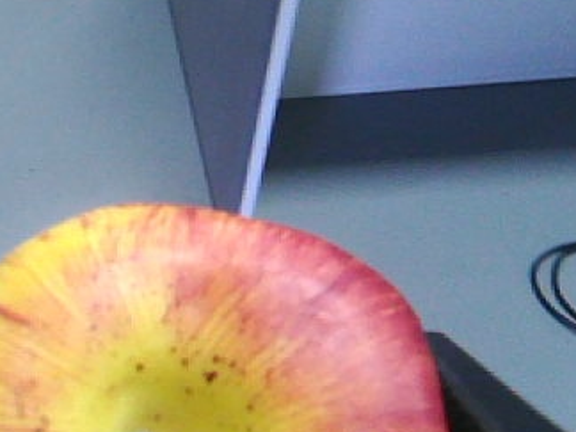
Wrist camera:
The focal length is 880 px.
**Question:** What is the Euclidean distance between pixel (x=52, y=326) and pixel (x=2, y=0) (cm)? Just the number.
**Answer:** 164.7

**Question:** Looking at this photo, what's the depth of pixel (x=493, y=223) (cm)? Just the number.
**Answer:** 149.0

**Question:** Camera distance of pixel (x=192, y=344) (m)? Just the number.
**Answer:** 0.098

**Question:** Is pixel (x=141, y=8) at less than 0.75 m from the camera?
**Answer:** nope

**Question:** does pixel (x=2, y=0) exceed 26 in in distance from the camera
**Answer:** yep

